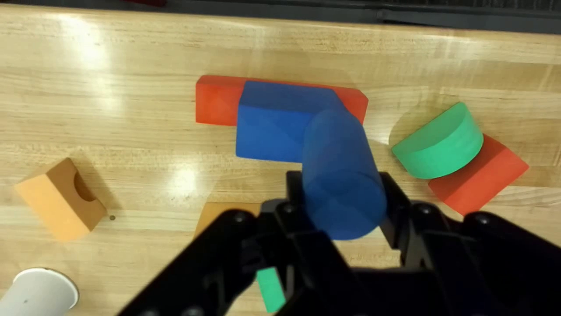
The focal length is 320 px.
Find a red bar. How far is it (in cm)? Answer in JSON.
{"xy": [218, 102], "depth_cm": 27.0}
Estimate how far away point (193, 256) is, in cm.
9.6
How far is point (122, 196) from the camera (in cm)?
36.1
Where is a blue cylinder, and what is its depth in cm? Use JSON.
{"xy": [340, 171], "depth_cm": 13.7}
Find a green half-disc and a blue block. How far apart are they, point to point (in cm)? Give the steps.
Green half-disc: at (440, 147), depth: about 29.3 cm
Blue block: at (272, 130), depth: about 20.9 cm
Offset across the image: about 15.1 cm
Depth offset = 29.3 - 20.9 = 8.4 cm
Distance = sqrt(offset across the image^2 + depth offset^2) = sqrt(15.1^2 + 8.4^2) = 17.3 cm
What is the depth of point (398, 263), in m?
0.40
